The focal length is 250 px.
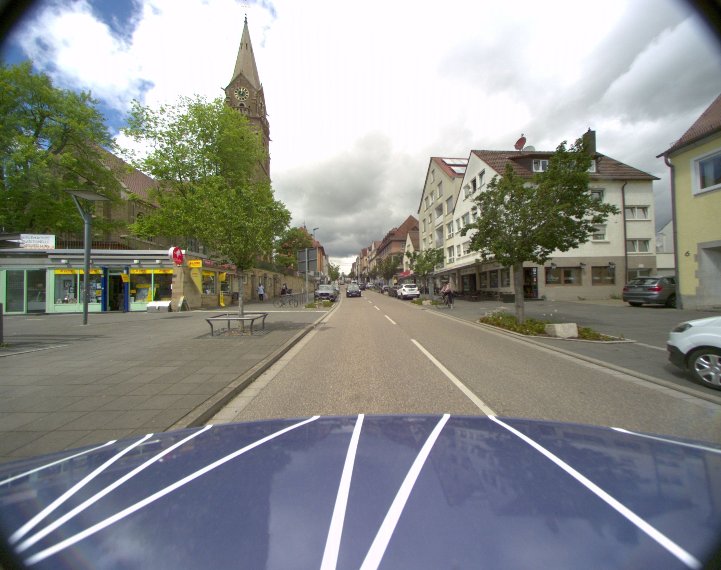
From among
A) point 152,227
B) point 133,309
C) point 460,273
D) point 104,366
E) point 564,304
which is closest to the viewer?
point 104,366

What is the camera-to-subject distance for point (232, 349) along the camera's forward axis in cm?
653

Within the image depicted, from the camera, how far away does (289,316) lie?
13.5 meters

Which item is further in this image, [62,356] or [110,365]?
[62,356]

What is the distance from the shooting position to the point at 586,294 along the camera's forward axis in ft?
59.2

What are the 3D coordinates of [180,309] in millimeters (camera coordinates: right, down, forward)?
(-10462, 1234, 14619)

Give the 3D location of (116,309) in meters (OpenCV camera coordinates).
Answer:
(-17.07, 1.47, 17.58)

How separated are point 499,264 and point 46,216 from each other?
95.8 ft

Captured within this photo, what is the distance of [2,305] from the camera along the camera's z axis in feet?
45.8

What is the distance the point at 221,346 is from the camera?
6.71 meters

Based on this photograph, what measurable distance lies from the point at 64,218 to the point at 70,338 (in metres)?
16.9

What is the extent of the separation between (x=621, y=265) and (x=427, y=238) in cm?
2043

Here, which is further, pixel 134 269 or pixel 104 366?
pixel 134 269

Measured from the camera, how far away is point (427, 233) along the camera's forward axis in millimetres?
35402

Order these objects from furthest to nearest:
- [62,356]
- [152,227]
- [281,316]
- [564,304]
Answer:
[152,227], [564,304], [281,316], [62,356]

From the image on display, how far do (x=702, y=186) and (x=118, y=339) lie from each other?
23.2m

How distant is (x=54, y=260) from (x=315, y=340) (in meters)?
17.3

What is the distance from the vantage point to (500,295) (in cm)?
1962

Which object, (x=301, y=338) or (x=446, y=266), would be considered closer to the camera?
(x=301, y=338)

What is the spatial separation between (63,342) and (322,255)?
63.3 m

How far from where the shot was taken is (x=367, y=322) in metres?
11.3

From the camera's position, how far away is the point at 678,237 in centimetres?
1154

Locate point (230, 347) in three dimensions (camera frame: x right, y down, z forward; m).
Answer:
(-3.49, 1.58, 6.74)
